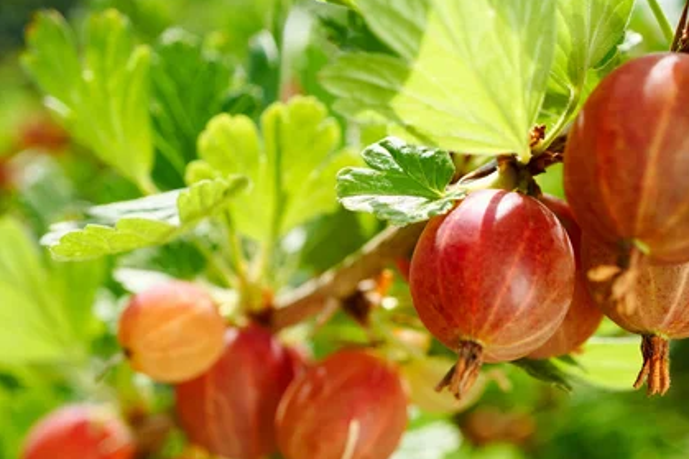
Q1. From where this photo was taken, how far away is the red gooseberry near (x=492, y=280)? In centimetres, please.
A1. 12.6 cm

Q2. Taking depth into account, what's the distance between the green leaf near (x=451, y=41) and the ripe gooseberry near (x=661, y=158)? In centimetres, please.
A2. 2.4 cm

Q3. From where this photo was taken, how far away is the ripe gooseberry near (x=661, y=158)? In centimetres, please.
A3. 11.6 cm

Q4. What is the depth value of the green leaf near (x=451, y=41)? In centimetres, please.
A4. 12.4 cm

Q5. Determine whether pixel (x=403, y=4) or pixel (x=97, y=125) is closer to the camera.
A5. pixel (x=403, y=4)

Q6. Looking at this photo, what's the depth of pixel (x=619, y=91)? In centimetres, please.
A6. 12.0 cm

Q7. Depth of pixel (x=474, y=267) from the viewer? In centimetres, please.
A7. 12.6 cm

